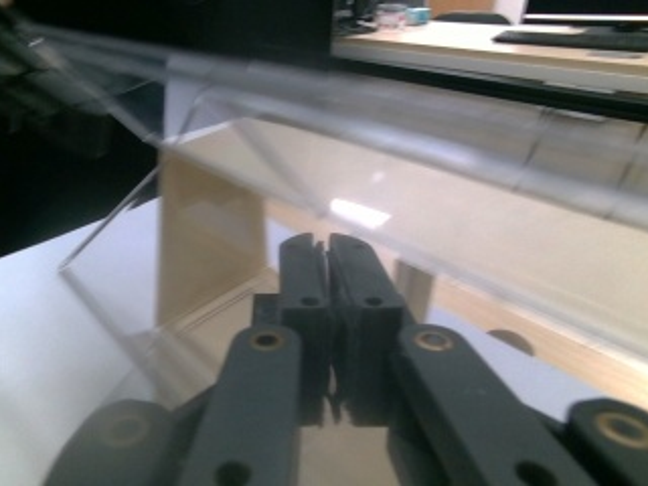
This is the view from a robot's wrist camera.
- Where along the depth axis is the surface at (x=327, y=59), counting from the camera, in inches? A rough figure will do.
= 55
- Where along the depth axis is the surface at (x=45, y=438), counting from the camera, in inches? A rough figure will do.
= 14
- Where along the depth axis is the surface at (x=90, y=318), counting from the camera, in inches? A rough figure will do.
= 19
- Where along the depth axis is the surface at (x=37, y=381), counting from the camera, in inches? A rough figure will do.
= 16
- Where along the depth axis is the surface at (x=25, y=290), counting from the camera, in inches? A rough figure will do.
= 20
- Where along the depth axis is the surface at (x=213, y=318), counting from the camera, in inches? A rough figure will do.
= 12
